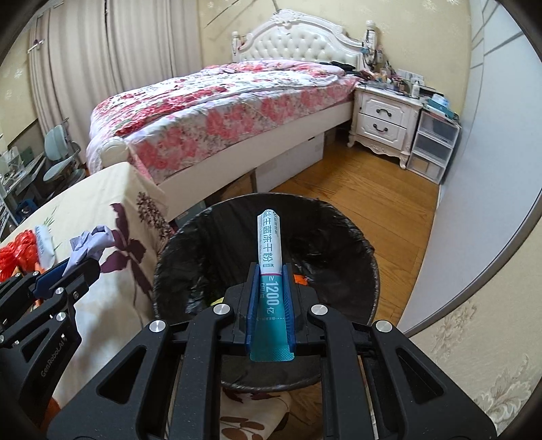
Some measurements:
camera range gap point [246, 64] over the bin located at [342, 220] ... 118 cm
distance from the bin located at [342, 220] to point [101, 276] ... 30 cm
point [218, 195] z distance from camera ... 99 cm
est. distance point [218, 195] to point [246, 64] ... 132 cm
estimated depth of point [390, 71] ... 125 cm
